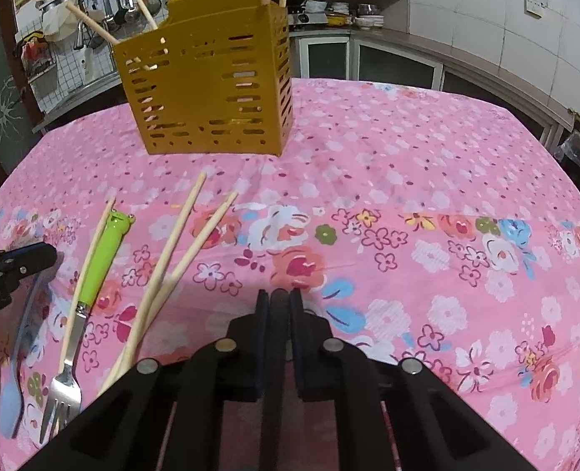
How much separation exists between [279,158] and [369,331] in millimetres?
157

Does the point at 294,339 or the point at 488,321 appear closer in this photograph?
the point at 294,339

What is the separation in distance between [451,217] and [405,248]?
0.177 feet

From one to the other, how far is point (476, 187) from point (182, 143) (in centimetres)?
28.1

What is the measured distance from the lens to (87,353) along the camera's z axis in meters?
0.11

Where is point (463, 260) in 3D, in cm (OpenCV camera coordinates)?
(11.4, 1.7, 14.0)

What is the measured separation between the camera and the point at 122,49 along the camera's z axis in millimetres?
145

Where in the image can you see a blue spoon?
[10, 400]

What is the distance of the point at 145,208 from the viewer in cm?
18.3

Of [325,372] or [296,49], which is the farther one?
[296,49]

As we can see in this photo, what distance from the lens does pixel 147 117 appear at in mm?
207

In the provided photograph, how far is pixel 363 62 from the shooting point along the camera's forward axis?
1.05 metres

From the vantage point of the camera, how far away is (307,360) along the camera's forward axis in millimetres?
71

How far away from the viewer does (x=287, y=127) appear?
0.756ft

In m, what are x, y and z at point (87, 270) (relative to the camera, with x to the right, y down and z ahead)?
(-0.147, 0.027, 0.144)

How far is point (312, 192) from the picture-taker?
0.605 feet

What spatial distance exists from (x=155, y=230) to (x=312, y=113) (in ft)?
0.68

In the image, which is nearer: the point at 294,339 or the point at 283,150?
the point at 294,339
